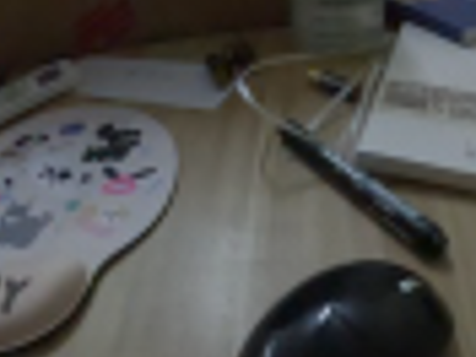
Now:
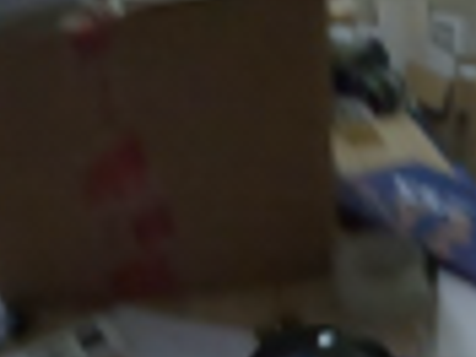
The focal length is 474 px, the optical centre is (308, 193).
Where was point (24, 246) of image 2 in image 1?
[0, 4]
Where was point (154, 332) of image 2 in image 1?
[111, 70]
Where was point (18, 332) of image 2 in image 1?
out of view
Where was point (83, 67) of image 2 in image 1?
out of view
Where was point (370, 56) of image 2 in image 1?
out of view
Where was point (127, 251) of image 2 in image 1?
out of view
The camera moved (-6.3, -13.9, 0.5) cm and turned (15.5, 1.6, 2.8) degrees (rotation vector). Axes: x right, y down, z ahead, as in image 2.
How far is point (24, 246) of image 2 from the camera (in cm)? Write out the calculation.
In image 1: (0, 4)
Lens distortion: too large to triangulate
Depth: about 45.4 cm
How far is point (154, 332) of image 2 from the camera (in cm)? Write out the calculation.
In image 1: (111, 70)
Lens distortion: too large to triangulate
Depth: about 46.4 cm
